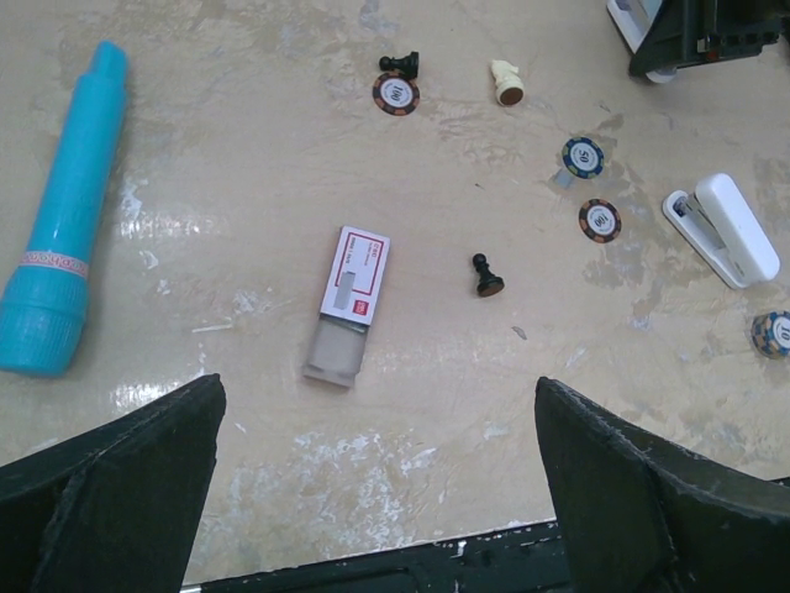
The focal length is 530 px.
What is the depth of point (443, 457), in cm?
37.9
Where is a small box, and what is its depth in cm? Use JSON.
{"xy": [332, 361], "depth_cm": 37.4}
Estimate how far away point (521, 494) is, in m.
0.386
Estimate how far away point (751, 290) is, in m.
0.480
